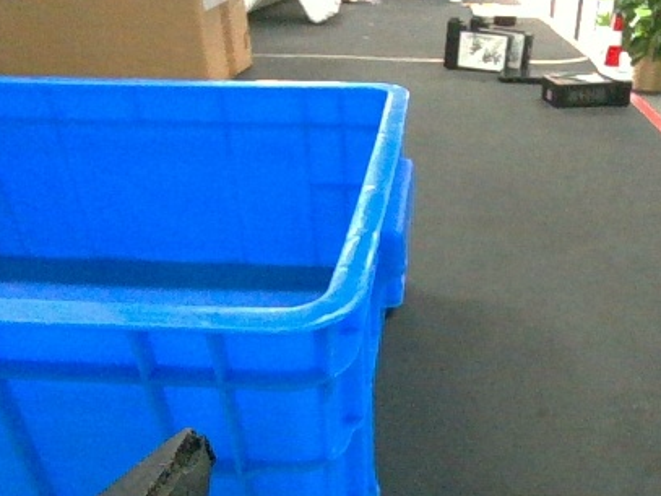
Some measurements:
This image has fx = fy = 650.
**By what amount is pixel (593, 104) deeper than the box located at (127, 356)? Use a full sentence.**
Taking the box located at (127, 356) as the reference, pixel (593, 104) is farther away by 83.1 cm.

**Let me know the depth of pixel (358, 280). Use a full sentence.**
Pixel (358, 280) sits 24.7 cm from the camera.

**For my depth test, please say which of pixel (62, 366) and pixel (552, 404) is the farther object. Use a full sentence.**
Comparing pixel (552, 404) and pixel (62, 366), the more distant object is pixel (552, 404).

